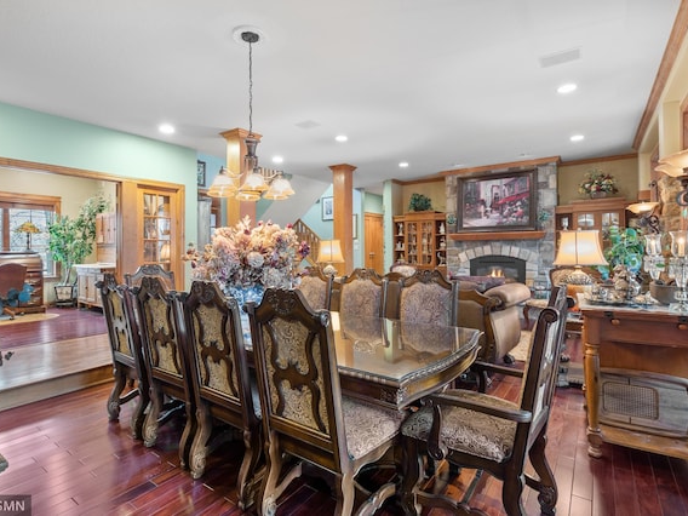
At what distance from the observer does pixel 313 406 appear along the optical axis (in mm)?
1540

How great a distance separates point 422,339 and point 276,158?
4.82 metres

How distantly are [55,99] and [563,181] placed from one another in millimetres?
7860

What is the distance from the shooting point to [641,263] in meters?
3.04

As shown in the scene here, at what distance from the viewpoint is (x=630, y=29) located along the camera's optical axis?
276 centimetres

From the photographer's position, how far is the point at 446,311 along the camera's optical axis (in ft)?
9.42

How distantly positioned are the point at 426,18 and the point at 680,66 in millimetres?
2123

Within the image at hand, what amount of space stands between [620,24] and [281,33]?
2391 mm

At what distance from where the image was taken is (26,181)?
7.28 meters

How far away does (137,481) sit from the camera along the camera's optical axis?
205 centimetres

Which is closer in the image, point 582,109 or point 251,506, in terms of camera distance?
point 251,506

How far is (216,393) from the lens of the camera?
6.74 ft

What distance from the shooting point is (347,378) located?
1.68m

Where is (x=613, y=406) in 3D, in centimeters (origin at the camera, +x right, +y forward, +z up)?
(165, 236, -91)

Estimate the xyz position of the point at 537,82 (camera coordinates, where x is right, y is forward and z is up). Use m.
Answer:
(1.81, 3.60, 1.64)

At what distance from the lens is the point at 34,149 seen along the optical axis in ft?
13.6

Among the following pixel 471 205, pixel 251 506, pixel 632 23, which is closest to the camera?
pixel 251 506

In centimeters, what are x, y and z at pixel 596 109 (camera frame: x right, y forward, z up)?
(287, 436, 168)

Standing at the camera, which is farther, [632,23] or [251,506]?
[632,23]

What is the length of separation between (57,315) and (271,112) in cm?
525

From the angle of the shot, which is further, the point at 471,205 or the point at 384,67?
the point at 471,205

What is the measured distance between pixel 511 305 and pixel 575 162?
482cm

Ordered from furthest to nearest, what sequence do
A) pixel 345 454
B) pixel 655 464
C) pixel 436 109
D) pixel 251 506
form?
pixel 436 109 → pixel 655 464 → pixel 251 506 → pixel 345 454
